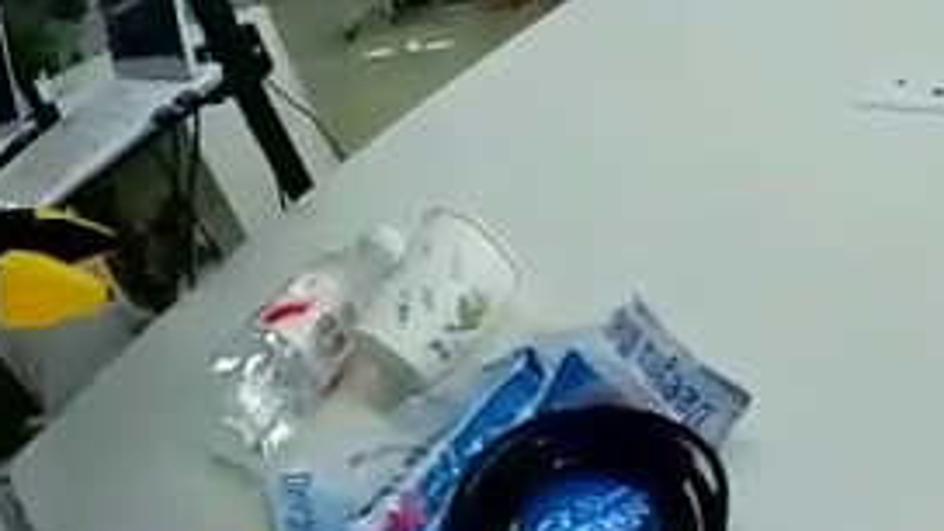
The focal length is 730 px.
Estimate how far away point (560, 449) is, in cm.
29.3
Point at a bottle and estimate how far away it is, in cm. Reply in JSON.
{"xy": [279, 362], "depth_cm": 38.2}
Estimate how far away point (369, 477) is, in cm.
32.8
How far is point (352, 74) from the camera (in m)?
3.732
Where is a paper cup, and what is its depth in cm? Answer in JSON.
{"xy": [456, 275], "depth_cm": 37.2}
